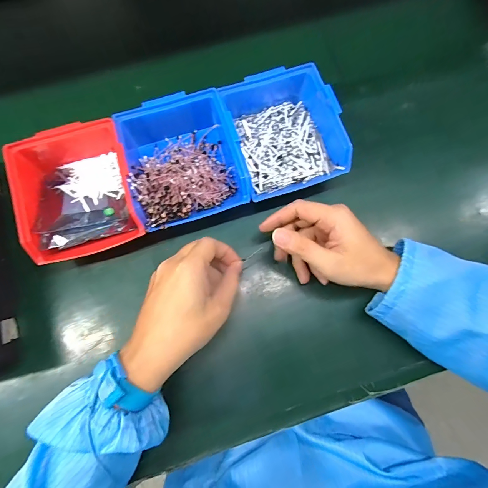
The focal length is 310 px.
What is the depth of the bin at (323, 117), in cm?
36.9
